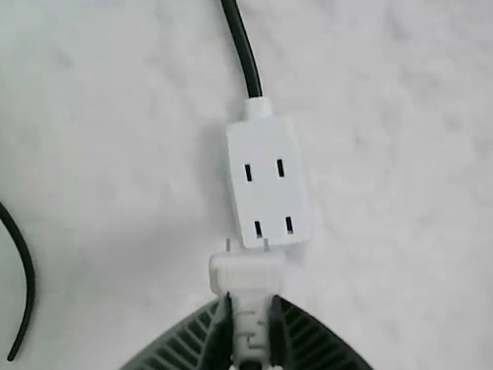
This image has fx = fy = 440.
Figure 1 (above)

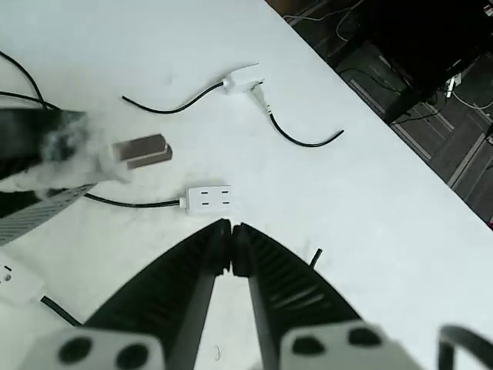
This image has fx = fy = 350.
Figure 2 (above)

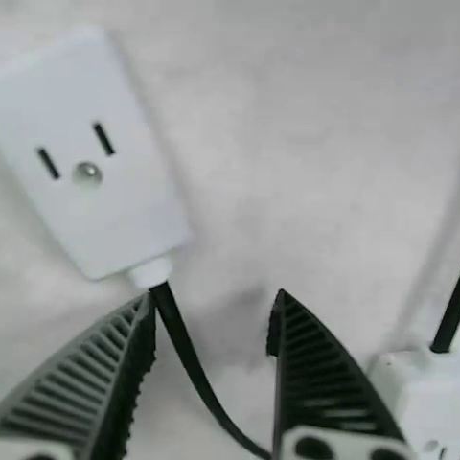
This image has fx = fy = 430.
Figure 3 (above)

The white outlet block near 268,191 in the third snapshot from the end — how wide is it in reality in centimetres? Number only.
2.8
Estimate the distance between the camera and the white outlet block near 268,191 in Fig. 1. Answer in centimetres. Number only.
17.4
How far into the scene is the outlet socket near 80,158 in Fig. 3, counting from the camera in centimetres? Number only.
10.2
